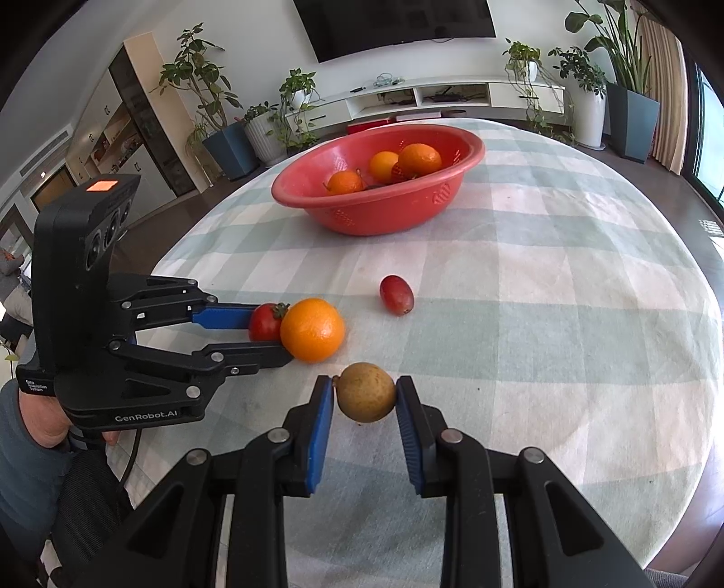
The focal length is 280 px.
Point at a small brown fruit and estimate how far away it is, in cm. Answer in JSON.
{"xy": [366, 393], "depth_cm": 11.0}
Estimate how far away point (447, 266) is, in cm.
18.7
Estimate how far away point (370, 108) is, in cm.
173.1
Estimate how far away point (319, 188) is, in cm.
27.6
